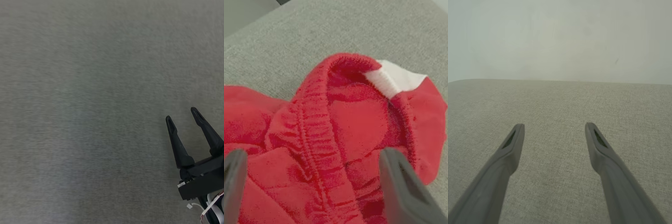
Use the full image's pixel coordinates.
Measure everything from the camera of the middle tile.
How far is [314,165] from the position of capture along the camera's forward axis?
17.2 cm

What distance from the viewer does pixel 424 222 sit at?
0.076 metres

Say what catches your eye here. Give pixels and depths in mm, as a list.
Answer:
- garment (310, 212): 163 mm

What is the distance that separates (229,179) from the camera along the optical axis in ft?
0.293

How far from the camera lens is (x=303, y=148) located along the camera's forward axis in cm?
17.5

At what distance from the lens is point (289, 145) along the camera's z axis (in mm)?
177
